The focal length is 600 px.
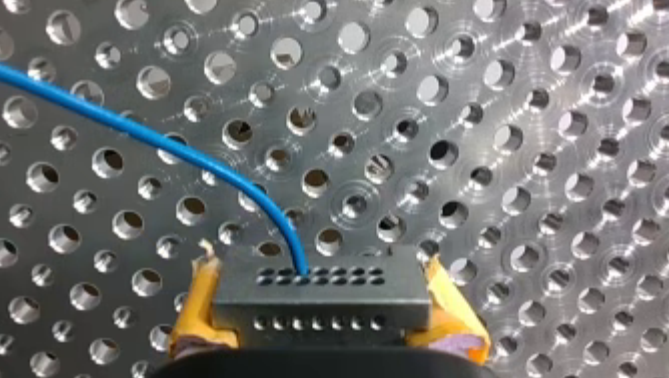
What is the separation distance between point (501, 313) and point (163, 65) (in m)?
0.134

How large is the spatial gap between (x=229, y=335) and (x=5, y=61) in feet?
0.366

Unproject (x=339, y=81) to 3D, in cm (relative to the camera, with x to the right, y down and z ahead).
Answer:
(0.1, -3.2, 18.0)

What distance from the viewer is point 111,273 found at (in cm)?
18.9

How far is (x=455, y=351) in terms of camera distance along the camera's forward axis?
0.120m

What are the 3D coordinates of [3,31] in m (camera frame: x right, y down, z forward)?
(-0.094, -0.045, 0.169)

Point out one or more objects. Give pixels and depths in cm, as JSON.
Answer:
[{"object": "perforated table", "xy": [535, 93], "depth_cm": 18.7}]

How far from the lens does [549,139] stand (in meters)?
0.189

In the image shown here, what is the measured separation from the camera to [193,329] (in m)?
0.118

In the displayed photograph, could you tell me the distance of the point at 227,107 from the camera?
0.179 m

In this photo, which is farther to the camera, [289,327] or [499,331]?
[499,331]

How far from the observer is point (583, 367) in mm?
211

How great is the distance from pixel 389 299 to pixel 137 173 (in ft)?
0.325

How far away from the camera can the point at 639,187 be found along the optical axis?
0.196 m

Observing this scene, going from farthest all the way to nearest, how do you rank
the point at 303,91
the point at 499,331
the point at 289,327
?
the point at 499,331 > the point at 303,91 > the point at 289,327

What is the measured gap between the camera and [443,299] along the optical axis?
126 millimetres

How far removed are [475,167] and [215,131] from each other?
81 millimetres

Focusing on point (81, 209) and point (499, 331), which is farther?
point (499, 331)
